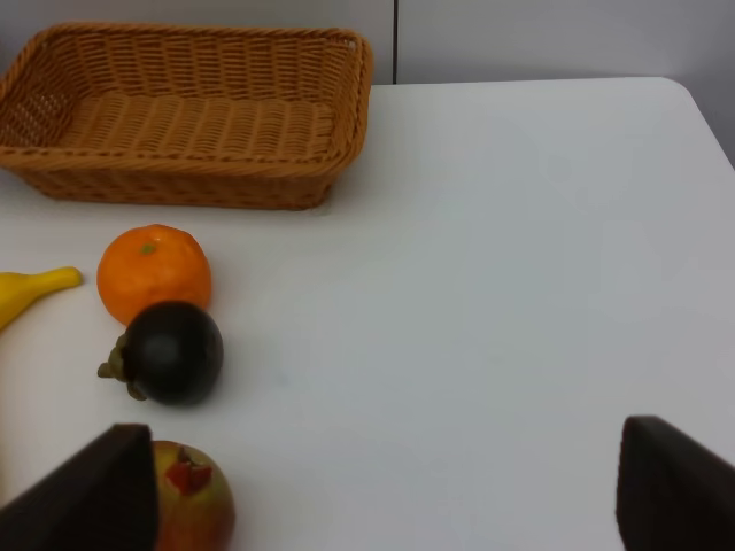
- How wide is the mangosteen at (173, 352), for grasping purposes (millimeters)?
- Best guess: 59 millimeters.
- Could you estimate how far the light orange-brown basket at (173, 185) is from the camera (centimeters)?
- The camera is 52.1 centimeters from the light orange-brown basket at (173, 185).
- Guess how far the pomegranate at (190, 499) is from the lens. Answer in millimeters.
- Close to 320 millimeters.
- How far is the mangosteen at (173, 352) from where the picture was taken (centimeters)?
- It's 39.5 centimeters away.
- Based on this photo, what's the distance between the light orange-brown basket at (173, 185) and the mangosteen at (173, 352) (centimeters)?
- About 17.2 centimeters, straight-line.
